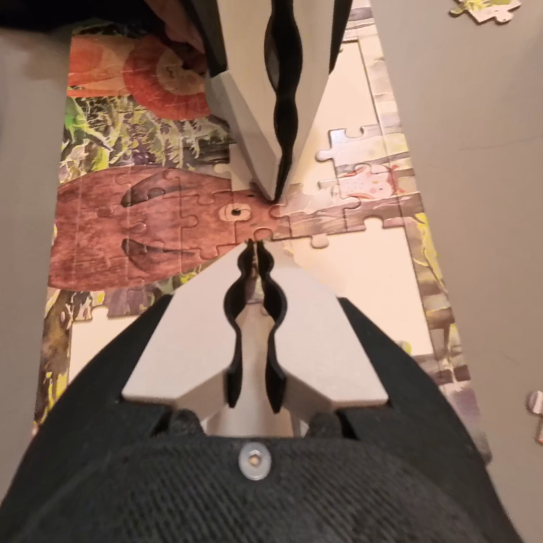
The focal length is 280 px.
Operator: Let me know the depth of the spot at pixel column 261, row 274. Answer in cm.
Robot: It's roughly 13.1 centimeters from the lens.
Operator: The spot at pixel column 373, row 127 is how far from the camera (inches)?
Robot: The camera is 6.9 inches from the spot at pixel column 373, row 127.
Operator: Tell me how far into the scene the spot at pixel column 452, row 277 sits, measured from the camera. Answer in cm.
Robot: Estimated at 15.2 centimeters.
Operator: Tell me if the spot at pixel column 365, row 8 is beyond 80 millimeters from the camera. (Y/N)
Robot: Y
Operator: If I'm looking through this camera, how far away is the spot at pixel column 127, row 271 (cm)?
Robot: Depth: 15.5 centimeters.
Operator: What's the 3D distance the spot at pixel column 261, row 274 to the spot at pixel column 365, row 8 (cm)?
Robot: Estimated: 21.1 centimeters.
